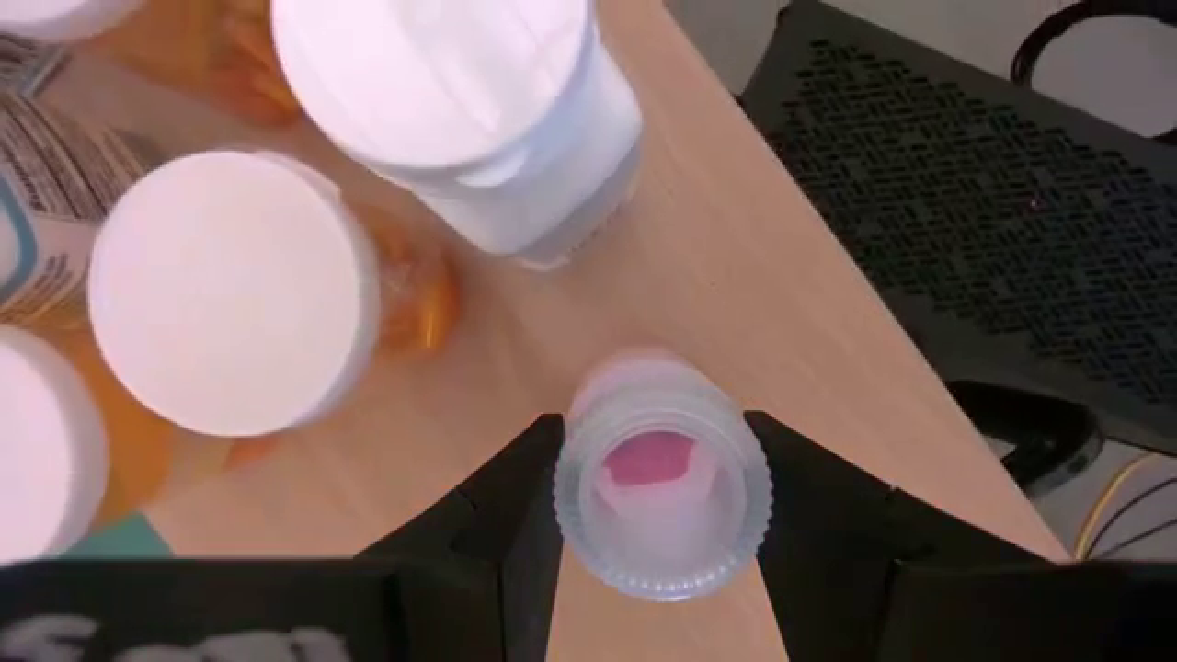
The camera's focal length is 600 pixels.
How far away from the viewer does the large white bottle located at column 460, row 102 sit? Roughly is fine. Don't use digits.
Seven centimetres.

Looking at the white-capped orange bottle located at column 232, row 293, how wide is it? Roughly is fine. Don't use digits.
Five centimetres.

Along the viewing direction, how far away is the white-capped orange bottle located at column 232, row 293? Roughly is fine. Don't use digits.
Nine centimetres.

